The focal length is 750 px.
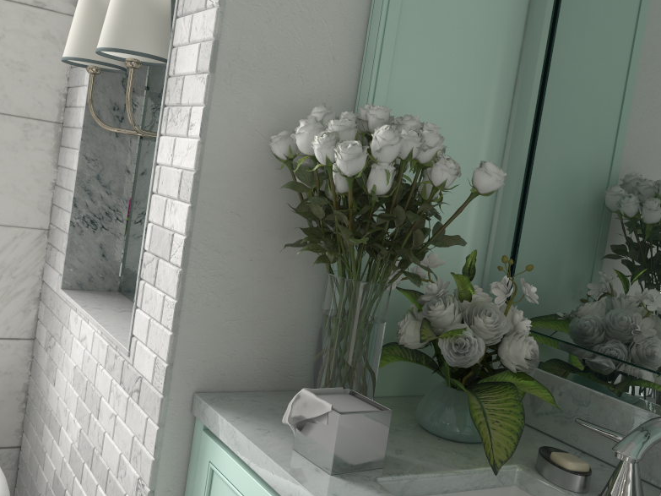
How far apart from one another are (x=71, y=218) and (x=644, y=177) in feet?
5.32

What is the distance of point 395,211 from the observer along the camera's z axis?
1.39 meters

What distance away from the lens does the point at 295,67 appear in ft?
5.21

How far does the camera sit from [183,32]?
5.31 ft

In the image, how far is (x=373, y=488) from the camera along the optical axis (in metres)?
1.24

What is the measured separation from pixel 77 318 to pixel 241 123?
0.93 meters

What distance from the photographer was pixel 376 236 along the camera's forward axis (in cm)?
139

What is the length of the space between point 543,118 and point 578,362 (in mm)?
571

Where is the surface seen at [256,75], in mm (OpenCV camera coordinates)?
(-155, -359, 1541)

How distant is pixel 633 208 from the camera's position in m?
1.58

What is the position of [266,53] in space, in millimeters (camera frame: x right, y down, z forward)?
(-134, -406, 1546)

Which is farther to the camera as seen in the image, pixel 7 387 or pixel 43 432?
pixel 7 387

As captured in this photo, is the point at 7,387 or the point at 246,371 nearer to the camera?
the point at 246,371

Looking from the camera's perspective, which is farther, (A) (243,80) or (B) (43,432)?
(B) (43,432)

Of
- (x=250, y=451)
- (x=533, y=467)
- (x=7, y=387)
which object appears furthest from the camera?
(x=7, y=387)

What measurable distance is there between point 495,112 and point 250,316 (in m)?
0.78

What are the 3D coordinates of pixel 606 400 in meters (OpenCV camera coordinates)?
(0.57, 0.31, 1.58)

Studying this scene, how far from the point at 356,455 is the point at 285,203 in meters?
0.58

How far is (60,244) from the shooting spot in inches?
93.7

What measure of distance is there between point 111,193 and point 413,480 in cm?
144

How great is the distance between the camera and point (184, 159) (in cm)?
155

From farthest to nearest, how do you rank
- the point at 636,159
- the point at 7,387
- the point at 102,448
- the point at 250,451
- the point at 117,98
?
the point at 7,387
the point at 117,98
the point at 102,448
the point at 636,159
the point at 250,451

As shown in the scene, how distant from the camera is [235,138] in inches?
60.6
